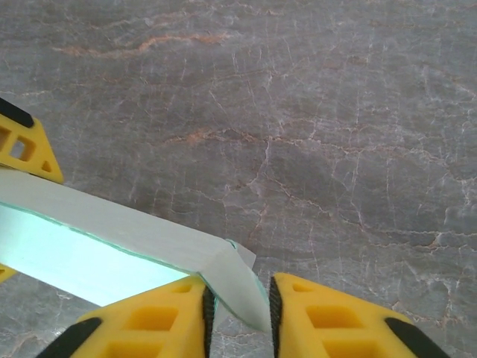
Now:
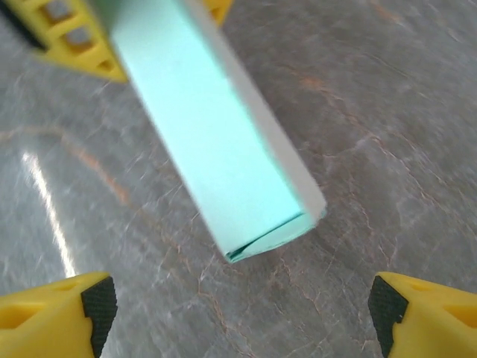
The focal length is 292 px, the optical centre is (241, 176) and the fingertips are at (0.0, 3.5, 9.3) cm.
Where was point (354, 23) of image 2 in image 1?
[194, 63]
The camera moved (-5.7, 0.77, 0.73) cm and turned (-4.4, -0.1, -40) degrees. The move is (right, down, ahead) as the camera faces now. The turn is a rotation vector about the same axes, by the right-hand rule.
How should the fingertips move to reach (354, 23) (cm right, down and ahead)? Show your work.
In image 1: (194, 63)
Lens distortion: small
With the camera's turn undone = (194, 63) rotated by (4.4, 0.1, 40) degrees = (287, 34)
Disparity in x = 287 - 354 = -67 px
Pixels from centre = 287 - 241 = 46 px
Depth = (focal length * move right - pixels from centre * move ahead) / disparity = (292 * (-5.7) - 46 * 0.73) / (-67) = (-1664.4 - 33.58) / (-67) = -1697.98 / (-67) = 25.3 cm
Right of the camera = (x - centre x) * depth / focal length = (354 - 241) * 25.3 / 292 = 9.8 cm
Down from the camera = (y - centre y) * depth / focal length = (23 - 176) * 25.3 / 292 = -13.3 cm
Offset = (right, down, depth) - fingertips = (9.8, -13.3, 25.3) - (0.0, 3.5, 9.3) = (9.8, -16.8, 16.0) cm
Between the fingers? no
